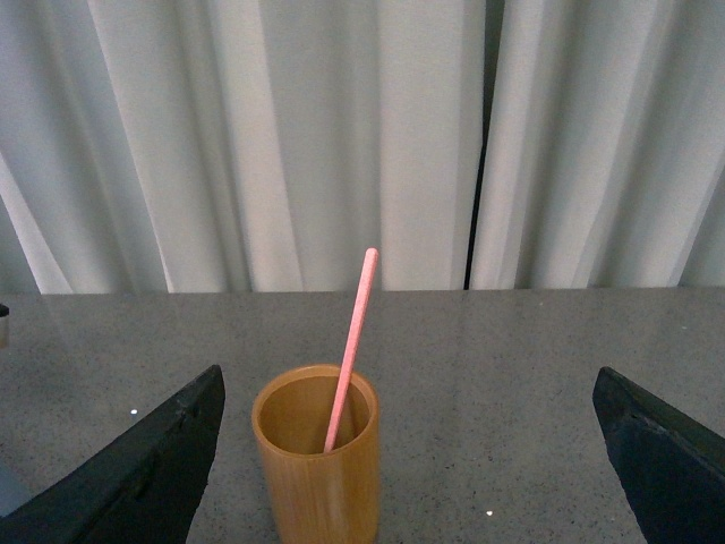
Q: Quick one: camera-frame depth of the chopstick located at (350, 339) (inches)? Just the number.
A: 12.2
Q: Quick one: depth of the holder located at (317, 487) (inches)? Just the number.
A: 10.8
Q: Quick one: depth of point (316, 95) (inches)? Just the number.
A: 20.8
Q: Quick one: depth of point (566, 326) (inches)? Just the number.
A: 23.0
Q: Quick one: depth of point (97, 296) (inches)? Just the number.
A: 26.4
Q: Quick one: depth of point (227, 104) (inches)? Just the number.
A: 21.6
